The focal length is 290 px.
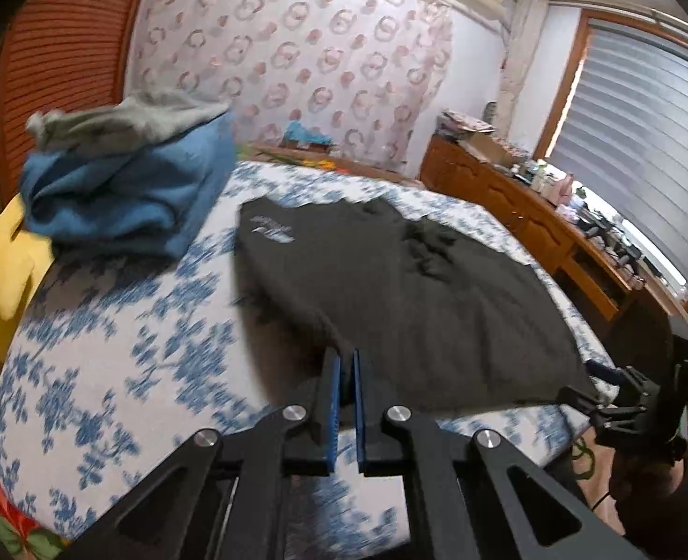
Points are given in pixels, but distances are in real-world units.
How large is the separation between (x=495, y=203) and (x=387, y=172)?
0.689 meters

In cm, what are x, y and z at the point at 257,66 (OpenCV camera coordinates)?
(-58.7, -143.1, 148.0)

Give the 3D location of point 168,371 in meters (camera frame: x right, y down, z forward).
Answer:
(-0.103, 0.053, 0.140)

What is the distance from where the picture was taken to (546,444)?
0.161 meters

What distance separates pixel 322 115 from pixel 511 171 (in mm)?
1370

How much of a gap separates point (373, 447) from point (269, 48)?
2.140 m

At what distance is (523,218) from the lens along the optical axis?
133.0 cm

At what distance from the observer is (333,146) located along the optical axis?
2.004m

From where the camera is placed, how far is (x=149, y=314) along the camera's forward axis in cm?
16.3

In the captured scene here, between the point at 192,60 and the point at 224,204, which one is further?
the point at 192,60

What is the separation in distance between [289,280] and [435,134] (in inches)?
92.02

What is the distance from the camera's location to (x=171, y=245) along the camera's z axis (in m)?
0.191

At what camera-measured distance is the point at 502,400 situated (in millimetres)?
186

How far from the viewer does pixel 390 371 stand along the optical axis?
182 millimetres

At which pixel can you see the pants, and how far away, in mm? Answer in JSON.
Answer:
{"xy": [399, 299], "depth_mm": 229}

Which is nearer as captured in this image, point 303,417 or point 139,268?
point 303,417

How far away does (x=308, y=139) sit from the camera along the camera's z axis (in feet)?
5.994
